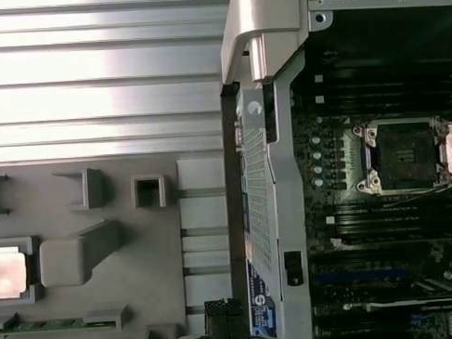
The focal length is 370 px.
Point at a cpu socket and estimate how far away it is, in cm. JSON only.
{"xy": [405, 149], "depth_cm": 36.2}
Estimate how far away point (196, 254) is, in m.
0.38
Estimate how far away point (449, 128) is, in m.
0.36
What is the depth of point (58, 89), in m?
0.38
